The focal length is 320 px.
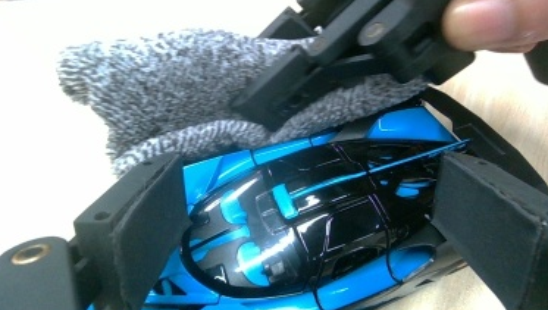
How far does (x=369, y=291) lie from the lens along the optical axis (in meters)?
0.09

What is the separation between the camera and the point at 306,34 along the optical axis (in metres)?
0.14

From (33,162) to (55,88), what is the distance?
0.05 m

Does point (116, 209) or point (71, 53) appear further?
point (71, 53)

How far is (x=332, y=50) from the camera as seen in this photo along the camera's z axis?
9.9 cm

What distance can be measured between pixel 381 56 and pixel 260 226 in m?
0.06

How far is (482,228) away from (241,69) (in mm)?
92

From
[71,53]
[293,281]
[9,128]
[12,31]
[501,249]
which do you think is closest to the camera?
[501,249]

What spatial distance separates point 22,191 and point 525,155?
0.23 meters

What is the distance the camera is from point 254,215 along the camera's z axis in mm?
98

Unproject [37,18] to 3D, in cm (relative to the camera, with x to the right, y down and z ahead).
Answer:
(-15.8, -9.1, 21.2)

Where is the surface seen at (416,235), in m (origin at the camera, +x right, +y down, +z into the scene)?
(0.044, 0.025, 0.098)

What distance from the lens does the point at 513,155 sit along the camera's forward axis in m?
0.10

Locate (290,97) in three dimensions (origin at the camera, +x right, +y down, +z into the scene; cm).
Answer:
(0.6, -2.2, 12.0)

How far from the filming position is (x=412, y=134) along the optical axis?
119mm

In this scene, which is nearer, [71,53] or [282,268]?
[282,268]

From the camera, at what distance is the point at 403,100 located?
0.12 m

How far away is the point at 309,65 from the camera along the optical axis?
4.35 inches

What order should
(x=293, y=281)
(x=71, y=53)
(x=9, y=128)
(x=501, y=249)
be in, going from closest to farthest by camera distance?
(x=501, y=249), (x=293, y=281), (x=71, y=53), (x=9, y=128)

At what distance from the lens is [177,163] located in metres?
0.09

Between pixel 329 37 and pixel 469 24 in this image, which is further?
pixel 329 37
